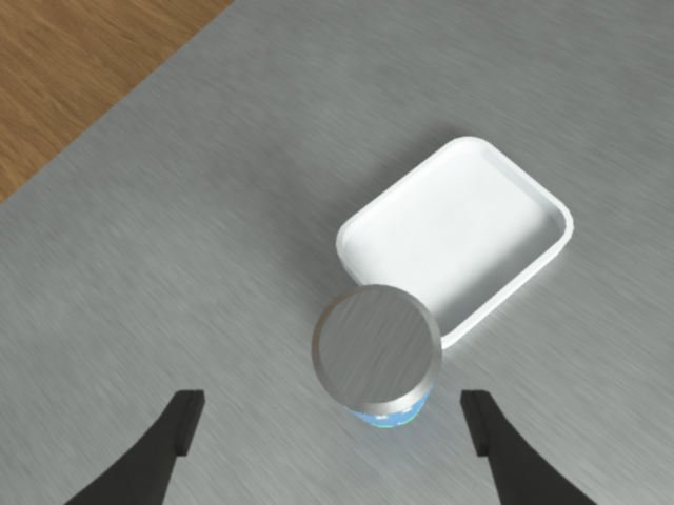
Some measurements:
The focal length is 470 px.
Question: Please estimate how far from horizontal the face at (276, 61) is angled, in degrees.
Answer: around 0°

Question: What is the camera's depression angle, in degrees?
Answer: around 66°

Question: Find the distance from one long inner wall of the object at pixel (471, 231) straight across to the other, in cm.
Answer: around 10cm

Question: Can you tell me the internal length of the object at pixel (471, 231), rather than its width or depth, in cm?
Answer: around 13cm

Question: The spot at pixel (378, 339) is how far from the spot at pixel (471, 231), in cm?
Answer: around 18cm

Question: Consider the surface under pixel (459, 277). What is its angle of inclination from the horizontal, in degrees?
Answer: around 0°

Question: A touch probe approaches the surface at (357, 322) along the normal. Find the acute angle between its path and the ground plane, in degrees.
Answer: around 90°

